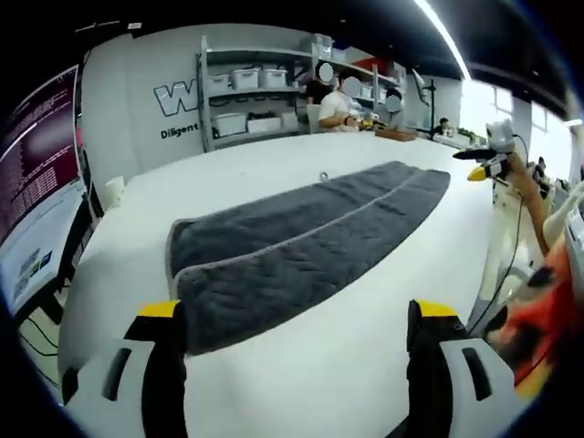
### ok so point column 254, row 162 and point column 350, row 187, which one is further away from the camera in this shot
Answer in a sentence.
The farther one is point column 254, row 162.

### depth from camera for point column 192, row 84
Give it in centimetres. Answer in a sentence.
The camera is 183.2 cm from point column 192, row 84.

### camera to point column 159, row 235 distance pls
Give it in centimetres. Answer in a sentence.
That's 28.6 cm.

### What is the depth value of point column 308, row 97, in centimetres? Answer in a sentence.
It's 203.0 cm away.

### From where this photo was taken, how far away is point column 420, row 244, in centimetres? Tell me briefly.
Somewhere near 24.1 cm.

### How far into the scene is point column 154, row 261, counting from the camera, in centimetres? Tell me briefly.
About 22.9 cm.

